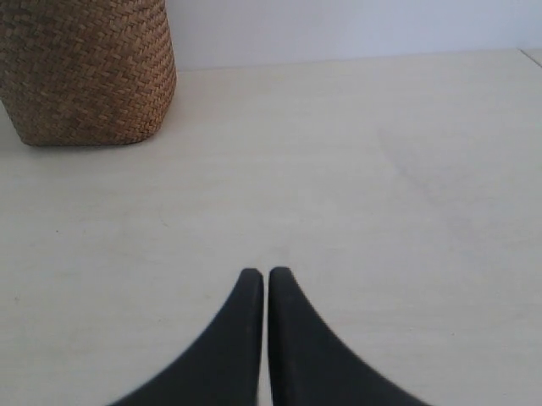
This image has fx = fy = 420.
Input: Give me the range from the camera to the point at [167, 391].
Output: 6.1 cm
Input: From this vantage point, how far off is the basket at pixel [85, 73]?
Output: 41.7 cm
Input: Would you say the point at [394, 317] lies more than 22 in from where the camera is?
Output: no
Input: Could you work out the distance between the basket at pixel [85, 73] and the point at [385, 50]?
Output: 43.9 cm
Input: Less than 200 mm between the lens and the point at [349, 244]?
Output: no
